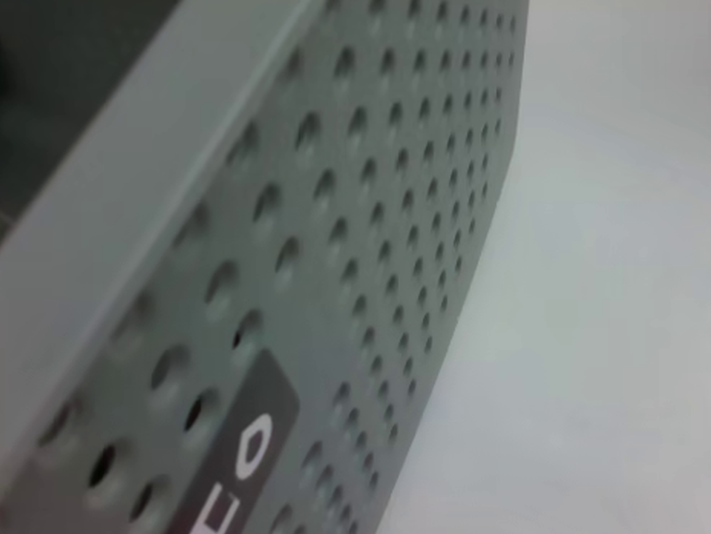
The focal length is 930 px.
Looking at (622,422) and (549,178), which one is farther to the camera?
(549,178)

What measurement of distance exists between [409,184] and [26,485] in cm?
8.6

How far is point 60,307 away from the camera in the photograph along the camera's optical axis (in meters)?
0.065

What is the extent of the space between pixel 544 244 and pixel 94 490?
0.571 feet

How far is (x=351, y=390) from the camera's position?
0.148 m

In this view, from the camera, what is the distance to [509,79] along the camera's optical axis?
203 millimetres

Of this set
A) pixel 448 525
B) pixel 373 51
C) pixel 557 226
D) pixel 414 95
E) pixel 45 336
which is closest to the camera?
pixel 45 336

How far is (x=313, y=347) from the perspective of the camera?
0.408 ft

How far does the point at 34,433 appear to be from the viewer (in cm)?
6.1

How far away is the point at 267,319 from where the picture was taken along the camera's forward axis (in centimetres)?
10.7

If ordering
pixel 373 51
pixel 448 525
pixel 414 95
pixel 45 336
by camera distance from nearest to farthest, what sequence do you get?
pixel 45 336
pixel 373 51
pixel 414 95
pixel 448 525

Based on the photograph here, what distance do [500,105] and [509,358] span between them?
62 millimetres

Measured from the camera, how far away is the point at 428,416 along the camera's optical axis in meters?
0.219

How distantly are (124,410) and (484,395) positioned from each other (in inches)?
5.78

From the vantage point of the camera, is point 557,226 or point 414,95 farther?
point 557,226

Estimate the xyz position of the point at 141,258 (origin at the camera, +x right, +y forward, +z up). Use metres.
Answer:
(-0.015, 0.066, 0.001)

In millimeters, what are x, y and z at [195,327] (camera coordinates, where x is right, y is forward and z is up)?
(-15, 91, -6)

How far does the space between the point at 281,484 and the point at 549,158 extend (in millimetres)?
151

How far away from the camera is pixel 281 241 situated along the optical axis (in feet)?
0.340

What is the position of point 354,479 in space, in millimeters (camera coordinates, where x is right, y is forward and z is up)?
(0, 166, -38)

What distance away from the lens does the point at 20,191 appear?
0.264 meters
